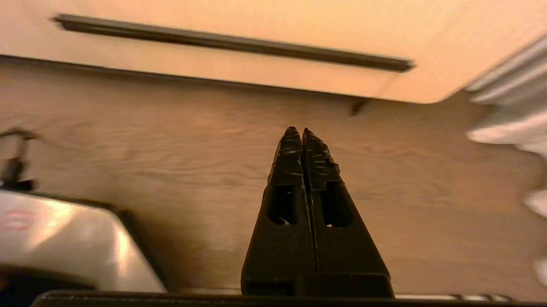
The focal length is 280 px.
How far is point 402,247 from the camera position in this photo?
2.101ft

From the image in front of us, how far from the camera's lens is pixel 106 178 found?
64.4 cm

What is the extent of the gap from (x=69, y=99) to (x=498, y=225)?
3.689ft

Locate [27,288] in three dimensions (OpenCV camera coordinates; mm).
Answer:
(-330, 179, 364)

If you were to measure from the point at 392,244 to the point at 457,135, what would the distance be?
352 millimetres

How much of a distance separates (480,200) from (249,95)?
2.105 ft

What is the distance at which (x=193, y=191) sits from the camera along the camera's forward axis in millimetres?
643

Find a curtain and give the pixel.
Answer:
(508, 106)

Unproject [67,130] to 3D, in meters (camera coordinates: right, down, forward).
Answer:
(-0.524, -0.062, 0.687)

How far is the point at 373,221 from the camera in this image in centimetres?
65.2

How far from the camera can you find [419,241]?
646mm

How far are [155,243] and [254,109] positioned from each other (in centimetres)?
39.3

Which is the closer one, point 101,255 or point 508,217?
point 101,255

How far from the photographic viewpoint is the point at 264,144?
27.04 inches

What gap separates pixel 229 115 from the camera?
0.704m

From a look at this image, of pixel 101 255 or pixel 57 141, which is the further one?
pixel 57 141

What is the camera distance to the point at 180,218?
2.049 ft
